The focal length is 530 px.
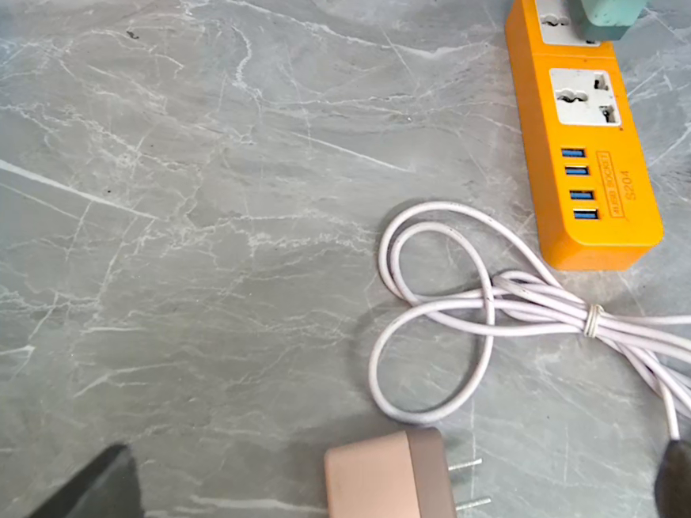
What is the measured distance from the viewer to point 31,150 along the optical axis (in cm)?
27.9

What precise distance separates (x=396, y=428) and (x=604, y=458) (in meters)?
0.092

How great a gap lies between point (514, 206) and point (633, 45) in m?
0.144

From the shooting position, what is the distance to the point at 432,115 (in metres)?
0.290

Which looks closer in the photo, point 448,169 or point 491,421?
point 491,421

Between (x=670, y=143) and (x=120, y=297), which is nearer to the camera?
(x=120, y=297)

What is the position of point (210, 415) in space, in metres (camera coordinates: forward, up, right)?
(0.241, -0.058, -0.054)

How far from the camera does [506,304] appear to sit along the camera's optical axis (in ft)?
0.834

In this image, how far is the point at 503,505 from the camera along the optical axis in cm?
23.2

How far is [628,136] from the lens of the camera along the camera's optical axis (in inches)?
9.96

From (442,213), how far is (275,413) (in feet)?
0.384

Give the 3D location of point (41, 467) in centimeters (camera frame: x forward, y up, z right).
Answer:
(23.6, -7.3, -11.6)

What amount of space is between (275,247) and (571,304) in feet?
0.476

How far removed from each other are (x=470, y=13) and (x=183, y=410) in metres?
0.260

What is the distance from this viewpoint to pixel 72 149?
0.279 m

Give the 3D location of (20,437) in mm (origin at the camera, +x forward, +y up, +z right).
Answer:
(239, -63, -126)

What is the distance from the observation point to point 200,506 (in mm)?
232

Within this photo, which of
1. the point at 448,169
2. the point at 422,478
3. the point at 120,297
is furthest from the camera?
the point at 448,169

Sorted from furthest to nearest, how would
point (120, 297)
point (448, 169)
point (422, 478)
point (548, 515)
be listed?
point (448, 169) → point (120, 297) → point (548, 515) → point (422, 478)

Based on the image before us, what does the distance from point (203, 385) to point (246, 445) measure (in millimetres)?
30

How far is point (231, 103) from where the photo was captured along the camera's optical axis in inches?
11.39

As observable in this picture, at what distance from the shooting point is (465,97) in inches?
11.60
